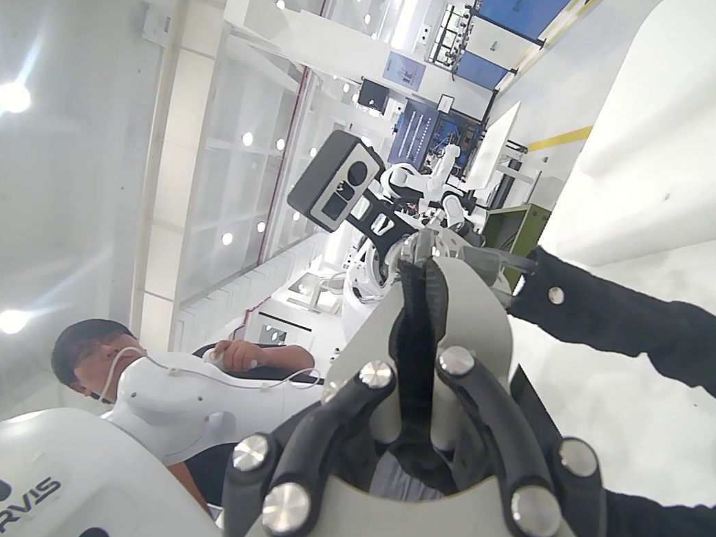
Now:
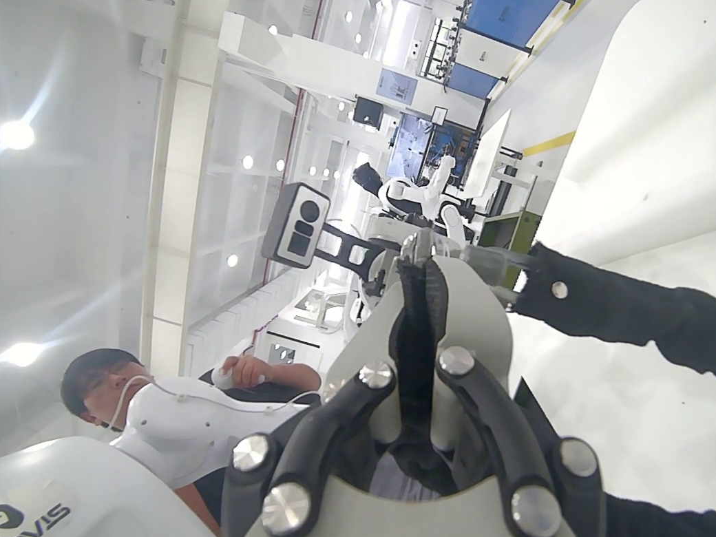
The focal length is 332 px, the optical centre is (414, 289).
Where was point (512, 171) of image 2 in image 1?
[516, 165]
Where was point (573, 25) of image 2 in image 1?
[587, 21]
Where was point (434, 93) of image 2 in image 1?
[441, 81]
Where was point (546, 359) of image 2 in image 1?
[550, 355]
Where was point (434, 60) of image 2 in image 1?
[443, 46]
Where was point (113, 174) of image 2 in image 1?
[110, 143]
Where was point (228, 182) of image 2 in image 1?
[227, 158]
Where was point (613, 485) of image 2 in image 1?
[613, 481]
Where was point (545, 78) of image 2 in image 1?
[555, 73]
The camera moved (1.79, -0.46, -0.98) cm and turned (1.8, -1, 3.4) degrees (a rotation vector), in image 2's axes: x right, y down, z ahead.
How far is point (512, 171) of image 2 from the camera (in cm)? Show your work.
Same point in image 1: (516, 165)
Lens distortion: small
Without the rotation = (516, 165) rotated by (-1.8, 1, -3.4) degrees = (514, 170)
Disparity in x = 514 - 512 = 2 px, too small to triangulate
Depth by eye ≈ 334.2 cm
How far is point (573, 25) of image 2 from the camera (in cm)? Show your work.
Same point in image 1: (587, 21)
Lens distortion: too large to triangulate
Depth by eye ≈ 316.8 cm
